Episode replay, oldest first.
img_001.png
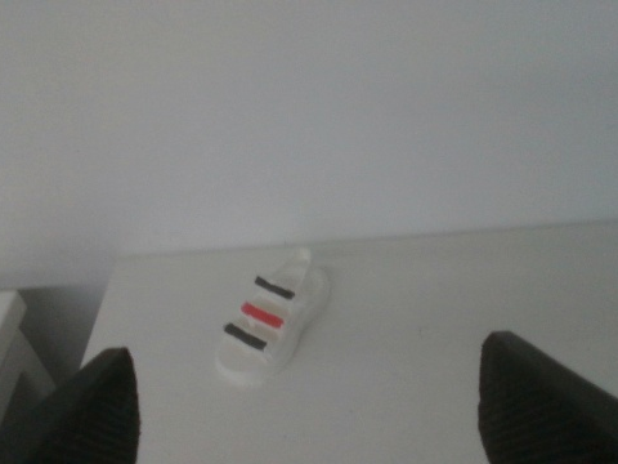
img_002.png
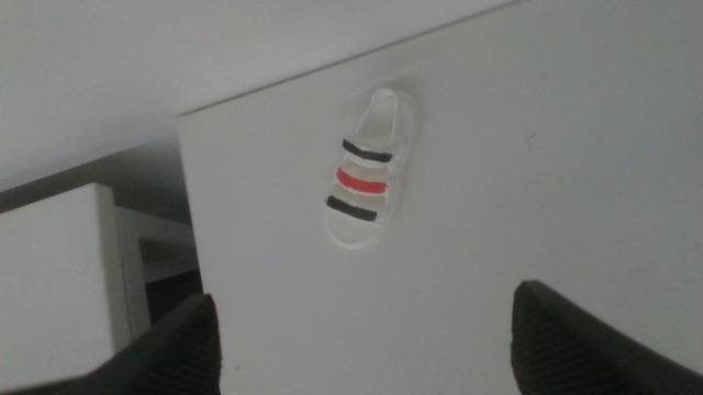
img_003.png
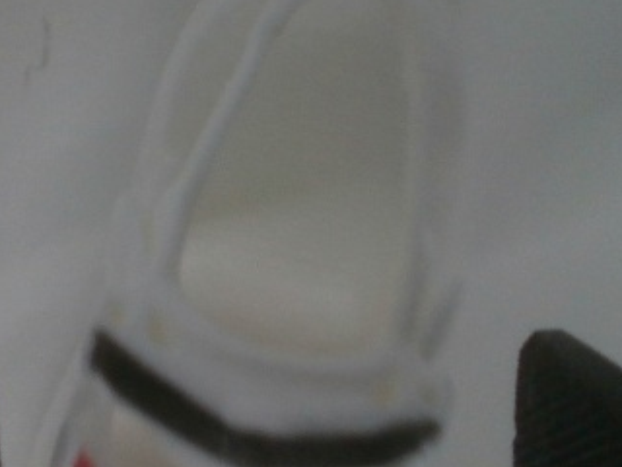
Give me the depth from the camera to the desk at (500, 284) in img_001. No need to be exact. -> roughly 21 inches
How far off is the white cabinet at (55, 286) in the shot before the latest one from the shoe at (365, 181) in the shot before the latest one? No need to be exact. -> roughly 12 inches
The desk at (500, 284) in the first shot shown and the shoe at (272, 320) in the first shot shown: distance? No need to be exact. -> roughly 8 inches
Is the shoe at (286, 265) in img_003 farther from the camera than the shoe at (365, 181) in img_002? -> no
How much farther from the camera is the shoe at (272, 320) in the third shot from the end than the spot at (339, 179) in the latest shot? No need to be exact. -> 13 inches
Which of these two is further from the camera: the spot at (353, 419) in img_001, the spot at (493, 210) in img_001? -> the spot at (493, 210) in img_001
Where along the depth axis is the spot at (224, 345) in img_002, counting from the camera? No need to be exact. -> roughly 16 inches
